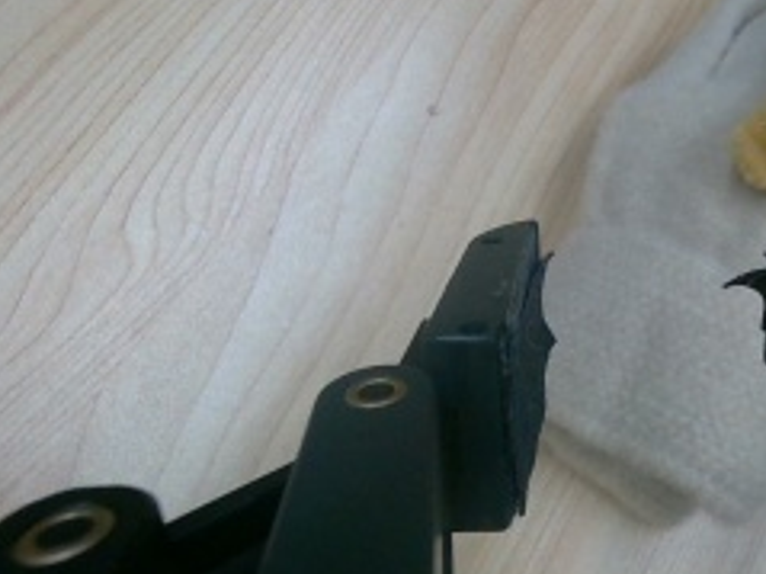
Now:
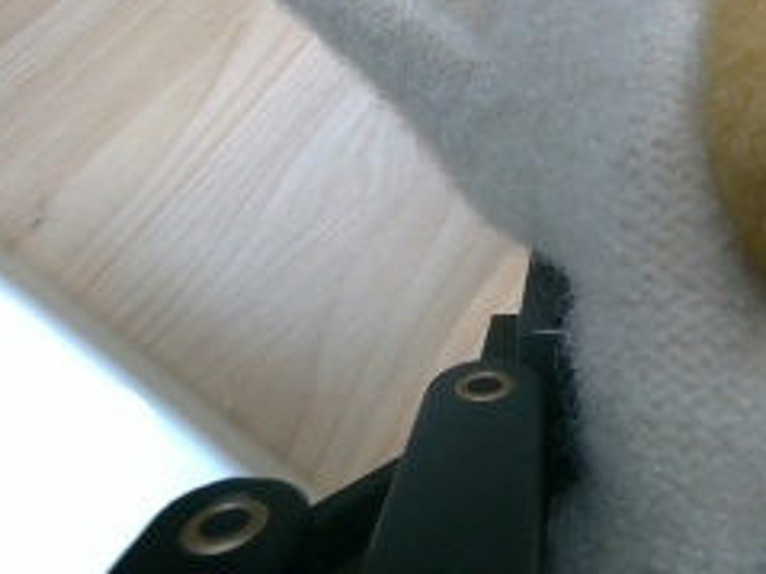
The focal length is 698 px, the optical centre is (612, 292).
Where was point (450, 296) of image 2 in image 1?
[264, 399]
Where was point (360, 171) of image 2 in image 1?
[122, 244]
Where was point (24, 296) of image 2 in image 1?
out of view
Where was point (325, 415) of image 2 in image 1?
out of view
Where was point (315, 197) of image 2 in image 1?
[55, 286]
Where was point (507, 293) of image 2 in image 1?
hidden
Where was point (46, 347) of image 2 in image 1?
out of view
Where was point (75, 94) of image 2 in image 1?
out of view
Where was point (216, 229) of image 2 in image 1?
out of view
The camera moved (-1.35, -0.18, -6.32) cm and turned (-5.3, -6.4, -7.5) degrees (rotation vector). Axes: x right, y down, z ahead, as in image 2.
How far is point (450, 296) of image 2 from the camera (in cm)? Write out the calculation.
Same point in image 1: (264, 399)
Lens distortion: small
Without the rotation = (264, 399) rotated by (5.3, 6.4, 7.5) degrees = (352, 292)
Parallax in x = 352 - 450 = -98 px
Pixels from centre = 352 - 612 = -260 px
Depth = (focal length × move right - pixels from centre × move ahead) / parallax = (698 × (-1.35) - (-260) × (-6.32)) / (-98) = (-942.3 - 1643.2) / (-98) = -2585.5 / (-98) = 26.4 cm
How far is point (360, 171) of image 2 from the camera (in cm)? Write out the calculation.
Same point in image 1: (122, 244)
Lens distortion: small
Without the rotation = (122, 244) rotated by (5.3, 6.4, 7.5) degrees = (238, 129)
Parallax in x = 238 - 360 = -122 px
Pixels from centre = 238 - 612 = -374 px
Depth = (focal length × move right - pixels from centre × move ahead) / parallax = (698 × (-1.35) - (-374) × (-6.32)) / (-122) = (-942.3 - 2363.68) / (-122) = -3305.98 / (-122) = 27.1 cm
